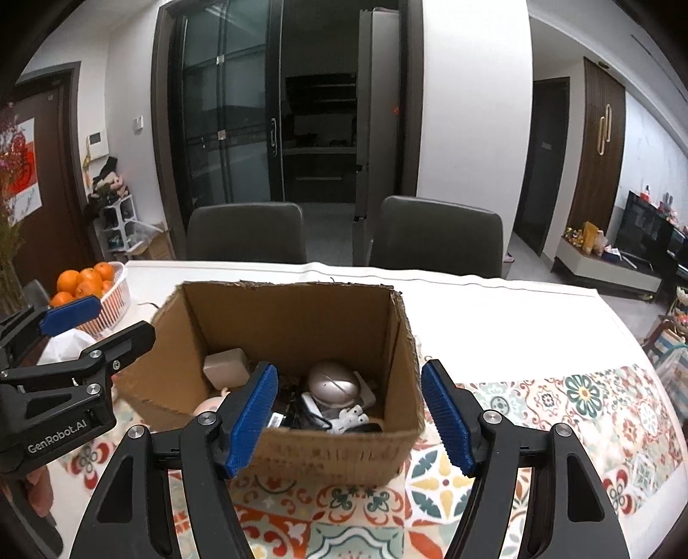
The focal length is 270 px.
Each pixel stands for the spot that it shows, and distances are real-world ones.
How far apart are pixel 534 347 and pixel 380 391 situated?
0.296 m

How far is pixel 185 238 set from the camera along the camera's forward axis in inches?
62.28

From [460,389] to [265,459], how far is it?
0.520ft

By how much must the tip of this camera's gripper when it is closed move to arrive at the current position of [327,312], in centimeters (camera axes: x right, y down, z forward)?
(-2.1, -2.0, 13.3)

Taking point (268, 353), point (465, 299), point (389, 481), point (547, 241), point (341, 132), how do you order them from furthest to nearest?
point (341, 132) > point (547, 241) > point (465, 299) > point (268, 353) > point (389, 481)

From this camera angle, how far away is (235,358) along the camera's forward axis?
0.932 ft

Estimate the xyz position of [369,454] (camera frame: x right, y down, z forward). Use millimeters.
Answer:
(13, 99, 145)

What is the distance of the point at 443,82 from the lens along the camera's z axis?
868mm

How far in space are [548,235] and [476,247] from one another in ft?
7.726

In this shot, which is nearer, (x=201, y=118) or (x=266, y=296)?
(x=266, y=296)

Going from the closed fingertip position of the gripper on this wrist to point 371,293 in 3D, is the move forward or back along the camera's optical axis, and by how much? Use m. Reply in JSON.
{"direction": "forward", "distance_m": 0.118}

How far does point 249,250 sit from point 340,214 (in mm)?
2414

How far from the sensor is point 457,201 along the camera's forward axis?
3.978 feet

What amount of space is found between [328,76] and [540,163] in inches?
103.66

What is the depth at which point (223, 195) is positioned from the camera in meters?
1.425

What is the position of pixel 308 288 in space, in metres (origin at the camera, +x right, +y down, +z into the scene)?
(-0.037, -0.007, 0.246)

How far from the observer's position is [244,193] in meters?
1.414

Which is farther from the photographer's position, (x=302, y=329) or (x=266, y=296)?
(x=302, y=329)

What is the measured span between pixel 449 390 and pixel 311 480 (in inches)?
7.90

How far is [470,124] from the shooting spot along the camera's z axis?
97.2cm

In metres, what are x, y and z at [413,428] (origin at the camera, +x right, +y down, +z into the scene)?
(0.041, 0.083, 0.148)

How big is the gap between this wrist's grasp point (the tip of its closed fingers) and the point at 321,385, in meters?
0.154

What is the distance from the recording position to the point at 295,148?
2761 millimetres

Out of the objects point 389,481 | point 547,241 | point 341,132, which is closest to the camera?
point 389,481

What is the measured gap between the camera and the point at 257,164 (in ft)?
4.257

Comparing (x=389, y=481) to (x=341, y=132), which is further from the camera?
(x=341, y=132)

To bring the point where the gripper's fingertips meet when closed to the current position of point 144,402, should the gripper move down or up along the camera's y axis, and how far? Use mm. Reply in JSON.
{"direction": "down", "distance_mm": 37}
